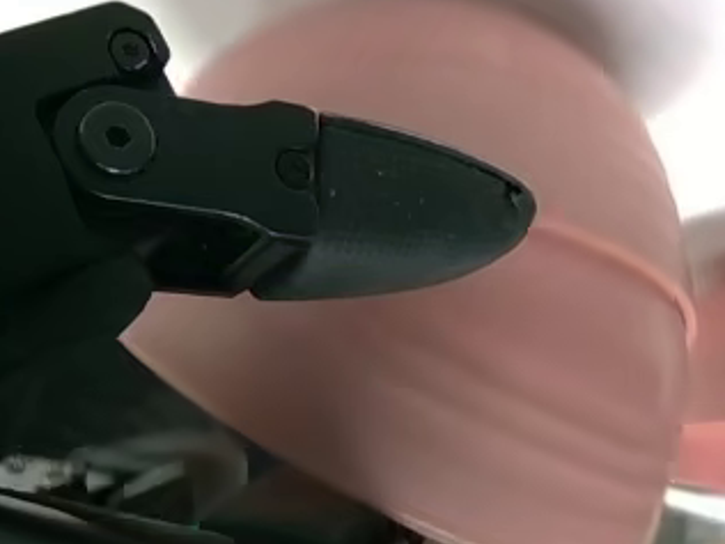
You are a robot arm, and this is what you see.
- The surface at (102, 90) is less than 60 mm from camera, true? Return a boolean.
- false
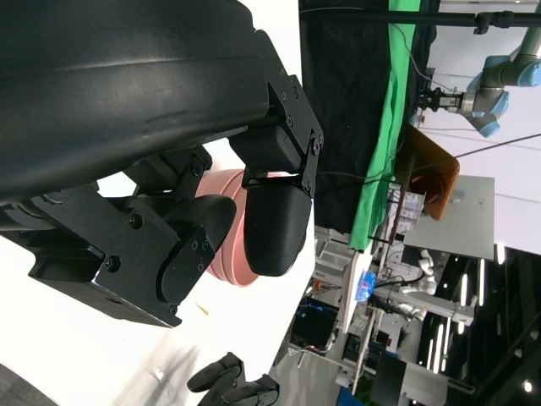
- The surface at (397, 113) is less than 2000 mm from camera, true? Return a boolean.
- true
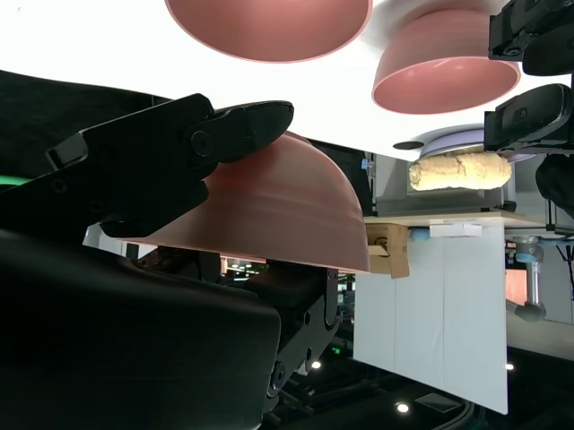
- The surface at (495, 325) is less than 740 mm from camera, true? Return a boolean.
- false
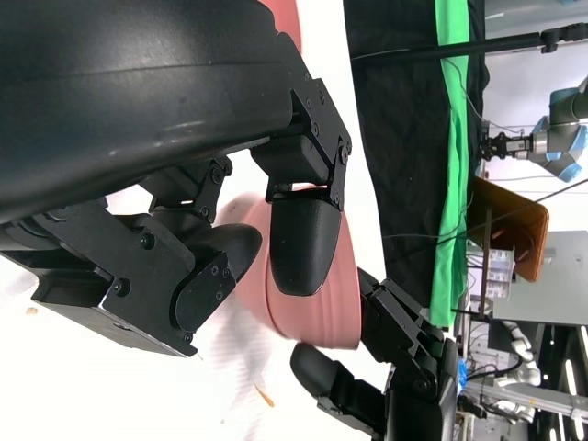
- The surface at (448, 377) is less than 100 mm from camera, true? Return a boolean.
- false
